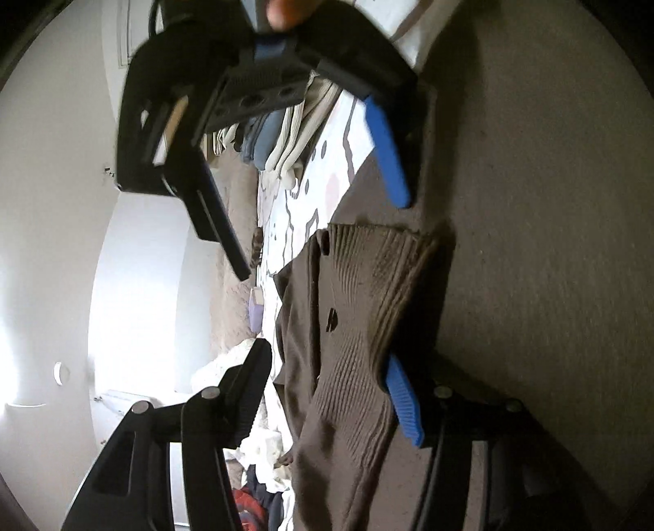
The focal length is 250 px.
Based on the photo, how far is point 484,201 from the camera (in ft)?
0.281

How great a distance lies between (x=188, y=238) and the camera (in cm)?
129.3

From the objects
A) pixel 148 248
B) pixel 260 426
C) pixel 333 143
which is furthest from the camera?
pixel 148 248

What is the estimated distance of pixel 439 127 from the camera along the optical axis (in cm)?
10.6

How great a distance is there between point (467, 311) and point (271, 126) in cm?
32.6

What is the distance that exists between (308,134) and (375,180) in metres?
0.178

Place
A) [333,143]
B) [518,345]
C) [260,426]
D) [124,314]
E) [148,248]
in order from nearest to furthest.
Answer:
1. [518,345]
2. [333,143]
3. [260,426]
4. [124,314]
5. [148,248]

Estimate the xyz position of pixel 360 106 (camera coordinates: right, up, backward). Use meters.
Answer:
(0.036, 0.172, -0.205)

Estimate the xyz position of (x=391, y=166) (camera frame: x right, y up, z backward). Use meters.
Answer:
(0.038, 0.063, -0.127)

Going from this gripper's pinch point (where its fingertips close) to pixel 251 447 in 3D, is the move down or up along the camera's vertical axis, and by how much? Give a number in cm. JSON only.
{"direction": "down", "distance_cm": 41.5}

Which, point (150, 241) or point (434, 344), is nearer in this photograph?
point (434, 344)

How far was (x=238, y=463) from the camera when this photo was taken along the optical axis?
70.8 centimetres

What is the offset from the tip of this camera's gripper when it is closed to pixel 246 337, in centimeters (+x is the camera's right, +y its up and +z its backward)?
(-29.9, -19.0, -78.9)

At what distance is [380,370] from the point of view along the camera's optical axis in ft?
0.395

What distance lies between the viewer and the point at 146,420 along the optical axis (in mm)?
61

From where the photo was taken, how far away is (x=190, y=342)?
1124mm

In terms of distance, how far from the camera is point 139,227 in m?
1.198

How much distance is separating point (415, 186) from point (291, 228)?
372 mm

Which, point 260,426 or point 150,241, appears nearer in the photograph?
point 260,426

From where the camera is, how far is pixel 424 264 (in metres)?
0.116

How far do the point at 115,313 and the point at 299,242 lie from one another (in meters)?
1.275

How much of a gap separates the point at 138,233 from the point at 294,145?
1387mm

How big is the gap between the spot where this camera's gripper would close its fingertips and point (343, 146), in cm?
21.4

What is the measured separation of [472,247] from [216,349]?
44.46 inches

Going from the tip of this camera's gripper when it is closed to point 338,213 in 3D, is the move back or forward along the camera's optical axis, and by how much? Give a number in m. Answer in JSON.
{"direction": "forward", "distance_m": 0.105}

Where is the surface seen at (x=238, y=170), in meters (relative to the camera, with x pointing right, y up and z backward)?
(-0.454, 0.576, -1.185)
